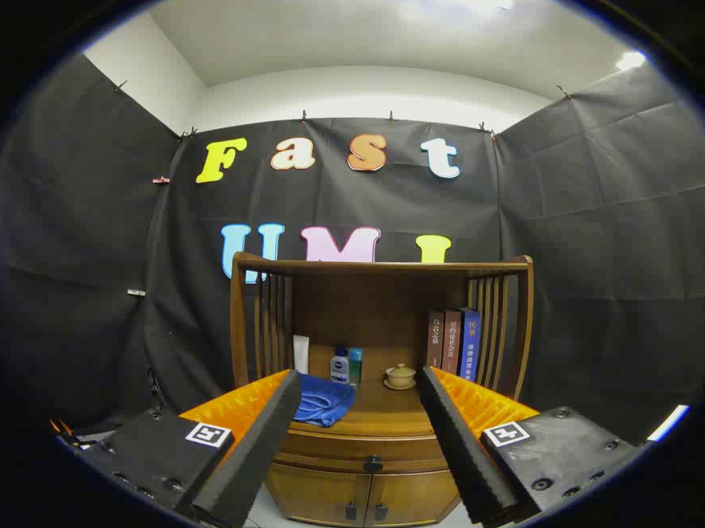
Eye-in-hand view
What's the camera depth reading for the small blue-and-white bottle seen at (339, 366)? 694 millimeters.
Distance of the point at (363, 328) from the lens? 753 millimeters.
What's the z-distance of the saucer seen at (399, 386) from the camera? 624 millimeters.
